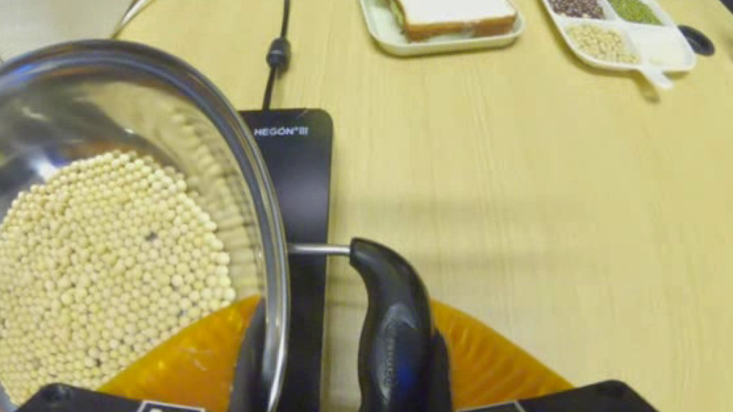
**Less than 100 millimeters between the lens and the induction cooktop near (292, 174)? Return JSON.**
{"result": false}

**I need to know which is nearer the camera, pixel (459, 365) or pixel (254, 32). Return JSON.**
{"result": "pixel (459, 365)"}

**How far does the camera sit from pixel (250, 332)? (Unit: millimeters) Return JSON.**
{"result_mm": 112}

